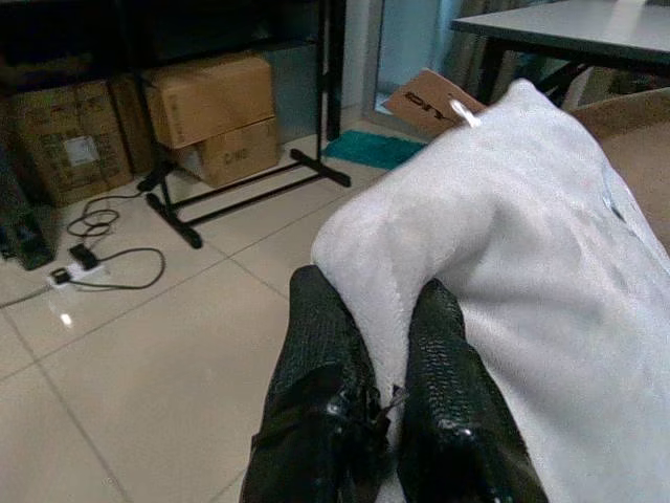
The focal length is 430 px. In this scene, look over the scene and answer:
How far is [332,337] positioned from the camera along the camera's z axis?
0.063m

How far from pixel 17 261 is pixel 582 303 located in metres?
1.516

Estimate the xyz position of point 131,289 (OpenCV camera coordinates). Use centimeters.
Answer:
(-56.5, 11.8, 116.5)

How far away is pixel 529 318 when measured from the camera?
0.320 ft

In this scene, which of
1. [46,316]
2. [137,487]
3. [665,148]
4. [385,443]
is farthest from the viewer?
[46,316]

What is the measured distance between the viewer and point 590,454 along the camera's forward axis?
0.091 m

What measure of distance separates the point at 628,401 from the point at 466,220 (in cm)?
5.3

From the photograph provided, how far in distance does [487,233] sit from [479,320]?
0.066ft

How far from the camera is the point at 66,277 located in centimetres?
113.1

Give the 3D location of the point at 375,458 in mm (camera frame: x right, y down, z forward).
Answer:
(6, 30, 61)

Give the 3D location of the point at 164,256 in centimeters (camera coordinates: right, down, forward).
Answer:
(-51.8, 2.7, 127.9)

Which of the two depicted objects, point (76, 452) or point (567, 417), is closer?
point (567, 417)

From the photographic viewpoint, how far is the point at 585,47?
61.3 cm

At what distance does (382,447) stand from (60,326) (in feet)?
4.040

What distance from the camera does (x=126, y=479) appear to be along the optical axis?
801 mm

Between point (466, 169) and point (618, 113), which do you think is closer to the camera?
point (466, 169)

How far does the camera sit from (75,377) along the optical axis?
0.954 meters

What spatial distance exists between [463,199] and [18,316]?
51.63 inches

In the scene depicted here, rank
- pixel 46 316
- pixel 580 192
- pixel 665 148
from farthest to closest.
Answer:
1. pixel 46 316
2. pixel 665 148
3. pixel 580 192

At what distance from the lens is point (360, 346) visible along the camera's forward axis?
0.210ft

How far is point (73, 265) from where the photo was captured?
116.4 centimetres

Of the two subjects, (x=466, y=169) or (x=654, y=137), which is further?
(x=654, y=137)
